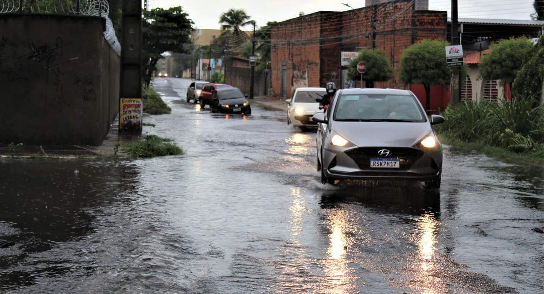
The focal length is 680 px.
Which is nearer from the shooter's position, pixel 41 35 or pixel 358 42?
pixel 41 35

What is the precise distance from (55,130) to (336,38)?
3674 centimetres

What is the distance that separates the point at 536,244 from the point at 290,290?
118 inches

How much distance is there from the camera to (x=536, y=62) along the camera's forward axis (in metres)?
18.0

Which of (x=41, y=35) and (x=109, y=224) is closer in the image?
(x=109, y=224)

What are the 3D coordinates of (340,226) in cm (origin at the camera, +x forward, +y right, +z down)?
(762, 77, 90)

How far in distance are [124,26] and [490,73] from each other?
14.6 m

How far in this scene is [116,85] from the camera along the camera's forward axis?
27453mm

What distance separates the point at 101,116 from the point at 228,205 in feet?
28.7

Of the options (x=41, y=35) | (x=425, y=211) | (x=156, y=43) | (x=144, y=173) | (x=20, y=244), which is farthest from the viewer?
(x=156, y=43)

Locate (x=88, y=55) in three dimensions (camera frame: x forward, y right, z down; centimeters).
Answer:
(1575, -428, -214)

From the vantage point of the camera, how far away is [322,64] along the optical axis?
2024 inches

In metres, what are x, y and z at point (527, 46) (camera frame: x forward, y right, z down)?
(25.86, 9.75, -3.86)

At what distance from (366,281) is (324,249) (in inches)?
42.8

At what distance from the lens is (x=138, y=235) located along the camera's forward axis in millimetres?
7051

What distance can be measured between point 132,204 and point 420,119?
479 cm

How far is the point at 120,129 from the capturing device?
20156mm

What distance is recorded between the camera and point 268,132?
22.5m

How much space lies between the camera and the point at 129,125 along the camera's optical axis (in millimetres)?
20219

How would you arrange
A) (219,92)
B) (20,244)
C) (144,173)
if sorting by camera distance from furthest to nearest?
(219,92), (144,173), (20,244)

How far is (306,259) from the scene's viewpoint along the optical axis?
6.13 meters

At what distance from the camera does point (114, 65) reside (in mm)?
24797

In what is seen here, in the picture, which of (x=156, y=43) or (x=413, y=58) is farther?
(x=156, y=43)
